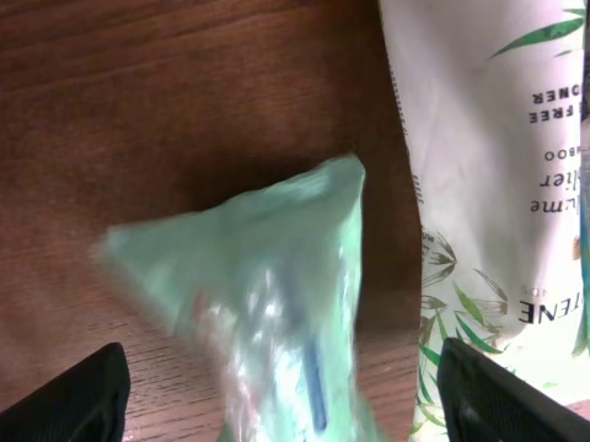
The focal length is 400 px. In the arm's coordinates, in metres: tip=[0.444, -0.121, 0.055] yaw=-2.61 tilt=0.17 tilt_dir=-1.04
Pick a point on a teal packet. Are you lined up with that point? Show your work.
Teal packet: at (242, 269)
Where the gripper would land: (283, 334)
Offset right in the image ≈ -0.012 m
Offset up in the image ≈ 0.014 m
Image right, in the arm's axes = (cos(yaw), sin(yaw)) = (cos(-2.61), sin(-2.61)) = (-0.862, -0.507)
Image up, in the arm's axes = (-sin(yaw), cos(yaw)) = (0.507, -0.862)
Move = offset right × image right + offset up × image up = -0.012 × (-0.862, -0.507) + 0.014 × (0.507, -0.862) = (0.017, -0.006) m
New position = tip + move = (0.444, -0.121) + (0.017, -0.006) = (0.461, -0.127) m
Distance to move = √(0.017² + (-0.006)²) = 0.018 m
Lined up (within 0.02 m)? 0.018 < 0.02, so yes
